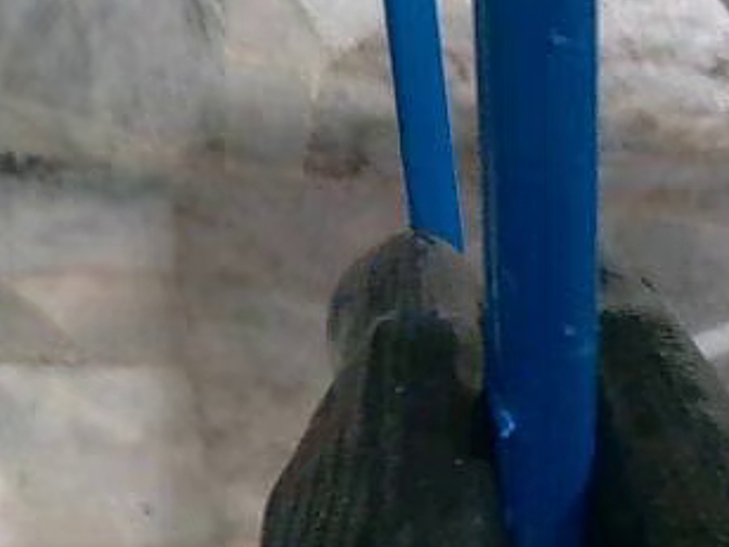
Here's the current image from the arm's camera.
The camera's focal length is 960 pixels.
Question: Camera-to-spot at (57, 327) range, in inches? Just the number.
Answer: 29.4

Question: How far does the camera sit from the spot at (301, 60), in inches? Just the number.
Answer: 30.2

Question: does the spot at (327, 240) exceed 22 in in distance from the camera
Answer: Yes.

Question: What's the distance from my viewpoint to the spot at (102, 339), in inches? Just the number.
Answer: 29.7

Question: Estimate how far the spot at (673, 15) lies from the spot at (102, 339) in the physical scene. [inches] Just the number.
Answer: 22.0

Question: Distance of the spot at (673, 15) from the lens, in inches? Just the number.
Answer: 33.1

